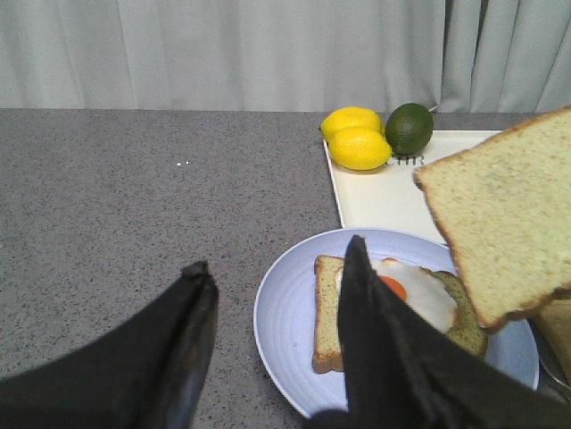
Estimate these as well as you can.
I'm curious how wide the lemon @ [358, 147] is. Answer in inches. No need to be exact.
2
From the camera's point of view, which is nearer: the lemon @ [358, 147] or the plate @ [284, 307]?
plate
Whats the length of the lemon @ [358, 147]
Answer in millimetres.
80
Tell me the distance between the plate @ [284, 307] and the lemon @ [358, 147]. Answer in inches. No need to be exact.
10
